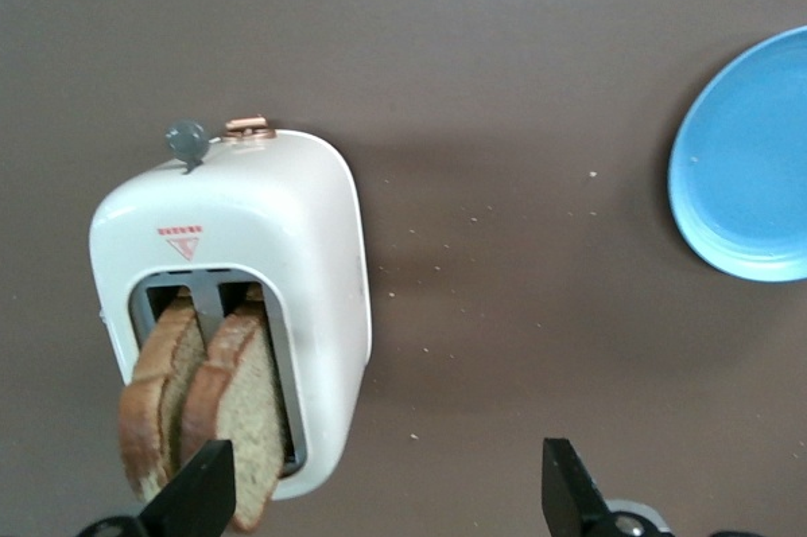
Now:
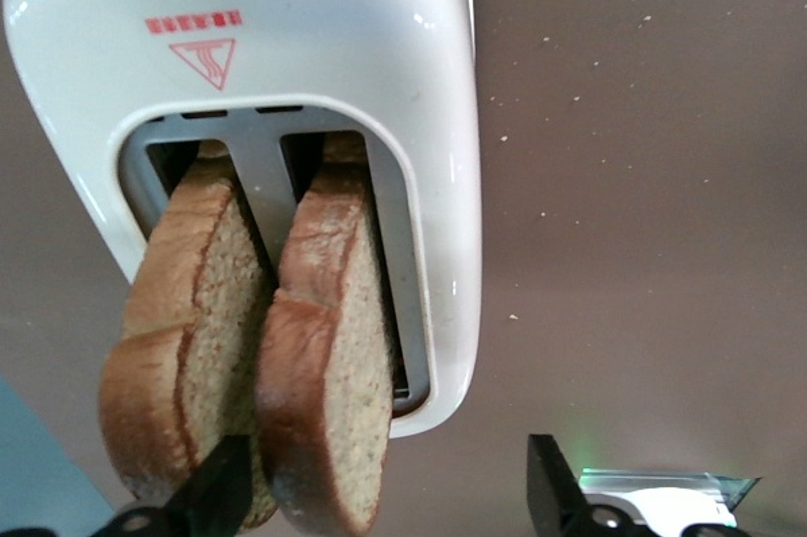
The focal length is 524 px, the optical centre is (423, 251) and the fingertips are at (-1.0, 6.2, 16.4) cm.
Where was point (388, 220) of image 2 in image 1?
[275, 331]
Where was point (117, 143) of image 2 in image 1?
[132, 286]
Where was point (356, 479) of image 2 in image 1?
[238, 482]
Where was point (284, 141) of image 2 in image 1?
[221, 287]
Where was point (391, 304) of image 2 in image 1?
[282, 390]
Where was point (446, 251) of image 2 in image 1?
[309, 350]
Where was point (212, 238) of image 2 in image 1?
[183, 334]
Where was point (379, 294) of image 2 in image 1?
[271, 379]
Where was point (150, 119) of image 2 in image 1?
[151, 274]
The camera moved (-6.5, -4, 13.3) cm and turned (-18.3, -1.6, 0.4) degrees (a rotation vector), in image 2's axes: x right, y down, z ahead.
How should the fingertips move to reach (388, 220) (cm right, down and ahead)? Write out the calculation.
In image 1: (275, 331)
Lens distortion: small
With the camera's turn undone = (275, 331) rotated by (18.3, 1.6, -0.4) degrees = (290, 163)
Parallax in x = 290 - 388 = -98 px
Pixels from centre = 290 - 423 = -133 px
Depth = (focal length * move right - pixels from centre * move ahead) / parallax = (524 * (-6.5) - (-133) * 13.3) / (-98) = (-3406 - (-1768.9)) / (-98) = -1637.1 / (-98) = 16.7 cm
Right of the camera = (x - centre x) * depth / focal length = (388 - 423) * 16.7 / 524 = -1.1 cm
Down from the camera = (y - centre y) * depth / focal length = (220 - 251) * 16.7 / 524 = -1.0 cm
Offset = (right, down, depth) - fingertips = (-1.1, -1.0, 16.7) - (-1.0, 6.2, 16.4) = (-0.1, -7.2, 0.3) cm
Between the fingers? no
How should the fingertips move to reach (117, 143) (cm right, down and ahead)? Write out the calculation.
In image 1: (132, 286)
Lens distortion: small, but the parallax is too slight for a reliable depth
Depth ~ 14.9 cm
Right of the camera = (x - centre x) * depth / focal length = (117 - 423) * 14.9 / 524 = -8.7 cm
Down from the camera = (y - centre y) * depth / focal length = (143 - 251) * 14.9 / 524 = -3.1 cm
Offset = (right, down, depth) - fingertips = (-8.7, -3.1, 14.9) - (-1.0, 6.2, 16.4) = (-7.7, -9.3, -1.5) cm
Between the fingers? no
